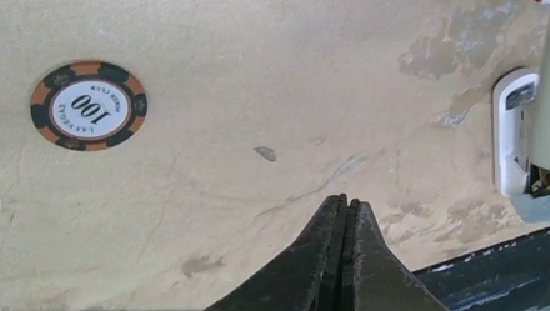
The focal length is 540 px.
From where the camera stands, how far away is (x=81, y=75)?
8.27 inches

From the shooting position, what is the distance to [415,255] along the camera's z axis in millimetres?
376

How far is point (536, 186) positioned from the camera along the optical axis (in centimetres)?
30.3

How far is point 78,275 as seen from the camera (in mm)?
278

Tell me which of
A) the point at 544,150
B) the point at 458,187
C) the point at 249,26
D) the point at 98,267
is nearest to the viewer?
the point at 544,150

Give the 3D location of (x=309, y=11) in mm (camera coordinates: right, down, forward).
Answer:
(15, -60, 224)

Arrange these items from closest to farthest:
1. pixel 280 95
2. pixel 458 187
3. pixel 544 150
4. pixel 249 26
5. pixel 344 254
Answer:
pixel 344 254 < pixel 544 150 < pixel 249 26 < pixel 280 95 < pixel 458 187

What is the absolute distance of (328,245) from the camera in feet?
0.35

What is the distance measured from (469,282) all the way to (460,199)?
0.377ft

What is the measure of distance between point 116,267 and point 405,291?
0.739 feet

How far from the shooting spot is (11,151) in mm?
224

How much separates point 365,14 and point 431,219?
6.93 inches

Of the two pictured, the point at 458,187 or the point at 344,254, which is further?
the point at 458,187

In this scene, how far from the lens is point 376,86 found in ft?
0.86

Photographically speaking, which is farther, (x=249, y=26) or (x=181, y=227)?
(x=181, y=227)

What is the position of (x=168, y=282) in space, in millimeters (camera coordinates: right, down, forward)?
(-54, 67, 304)

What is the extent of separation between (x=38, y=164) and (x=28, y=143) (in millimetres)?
11

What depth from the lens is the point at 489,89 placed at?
292 mm

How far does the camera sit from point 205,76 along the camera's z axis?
229mm

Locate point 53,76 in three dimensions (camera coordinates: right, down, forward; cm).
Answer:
(-7.7, -2.9, 20.7)

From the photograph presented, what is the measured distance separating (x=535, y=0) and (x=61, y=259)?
10.15 inches

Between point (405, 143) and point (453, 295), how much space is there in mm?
197

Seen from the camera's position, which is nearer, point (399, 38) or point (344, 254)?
point (344, 254)
